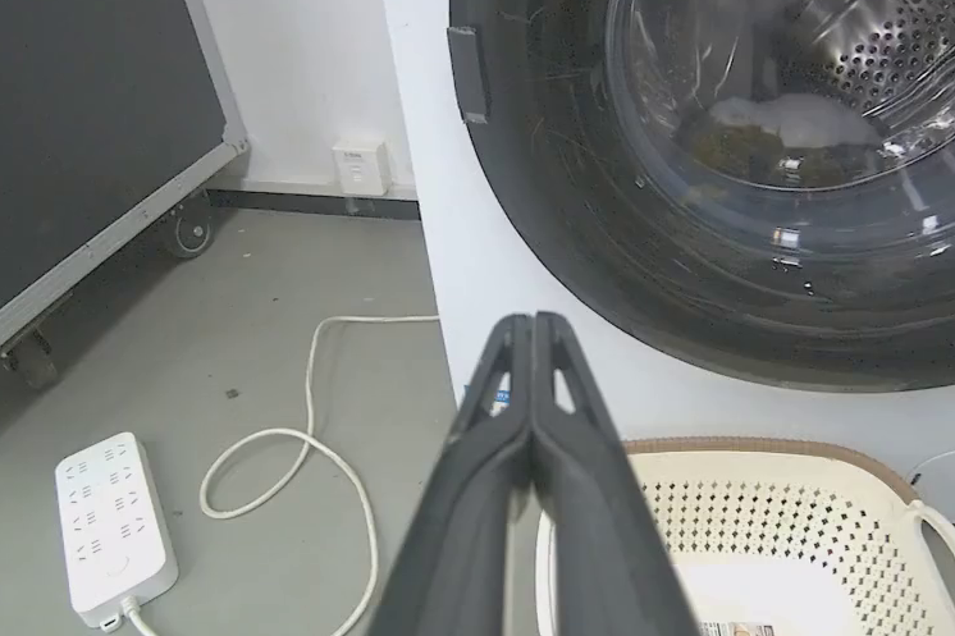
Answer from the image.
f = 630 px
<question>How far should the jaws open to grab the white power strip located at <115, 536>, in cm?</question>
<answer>10.6 cm.</answer>
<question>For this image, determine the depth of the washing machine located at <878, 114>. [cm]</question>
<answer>43.1 cm.</answer>
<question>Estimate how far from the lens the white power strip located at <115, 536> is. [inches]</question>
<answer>26.2 in.</answer>
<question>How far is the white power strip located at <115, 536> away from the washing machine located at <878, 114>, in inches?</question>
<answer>32.6 in.</answer>
